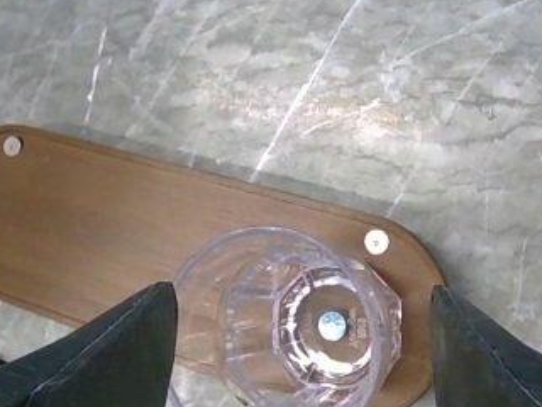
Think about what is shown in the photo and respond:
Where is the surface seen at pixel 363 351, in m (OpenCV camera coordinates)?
(0.043, 0.068, 0.304)

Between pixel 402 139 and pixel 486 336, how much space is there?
23.8cm

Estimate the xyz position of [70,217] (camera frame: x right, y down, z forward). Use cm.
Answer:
(-11.1, 0.8, 37.9)

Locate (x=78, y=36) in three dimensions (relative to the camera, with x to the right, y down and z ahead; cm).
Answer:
(-11.7, -10.2, 41.9)

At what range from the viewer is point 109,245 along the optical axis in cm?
36.8

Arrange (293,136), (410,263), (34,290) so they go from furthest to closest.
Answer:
(34,290), (293,136), (410,263)

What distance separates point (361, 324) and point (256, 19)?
7.04 inches

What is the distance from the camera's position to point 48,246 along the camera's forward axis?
38.3cm

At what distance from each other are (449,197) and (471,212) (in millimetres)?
13

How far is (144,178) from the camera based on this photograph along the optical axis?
36.2cm

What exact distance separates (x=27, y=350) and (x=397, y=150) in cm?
25.6

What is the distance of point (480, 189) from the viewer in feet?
1.050

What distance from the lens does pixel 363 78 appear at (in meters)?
0.347

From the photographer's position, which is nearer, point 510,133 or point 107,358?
point 107,358

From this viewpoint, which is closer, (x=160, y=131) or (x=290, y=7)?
(x=290, y=7)

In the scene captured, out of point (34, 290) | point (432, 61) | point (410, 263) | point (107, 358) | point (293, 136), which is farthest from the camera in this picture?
point (34, 290)

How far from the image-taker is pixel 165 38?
39.5 centimetres

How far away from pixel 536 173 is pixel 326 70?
121 millimetres

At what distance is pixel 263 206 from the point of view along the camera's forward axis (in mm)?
334

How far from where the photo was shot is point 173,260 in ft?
1.159

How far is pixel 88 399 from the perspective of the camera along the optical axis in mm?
97

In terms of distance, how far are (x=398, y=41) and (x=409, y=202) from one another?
0.274 ft

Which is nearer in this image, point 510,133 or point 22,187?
point 510,133
